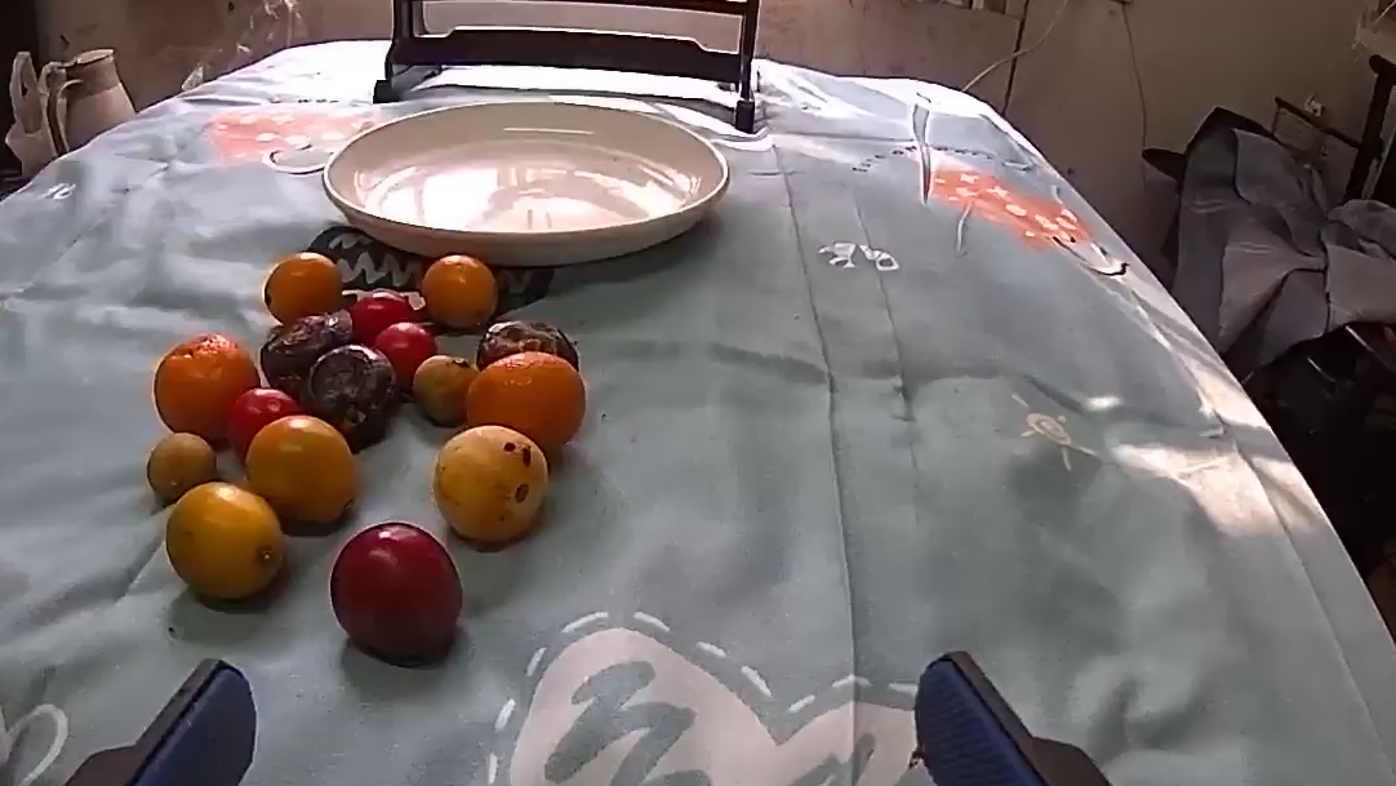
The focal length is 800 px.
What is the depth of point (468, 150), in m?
0.558
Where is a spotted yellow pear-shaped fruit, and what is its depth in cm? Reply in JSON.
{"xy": [488, 483], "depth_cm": 25.4}
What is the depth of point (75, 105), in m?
0.987
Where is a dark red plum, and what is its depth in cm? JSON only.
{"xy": [395, 593], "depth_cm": 21.6}
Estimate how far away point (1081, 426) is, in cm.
32.5
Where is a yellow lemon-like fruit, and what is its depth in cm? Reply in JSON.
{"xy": [223, 541], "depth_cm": 22.5}
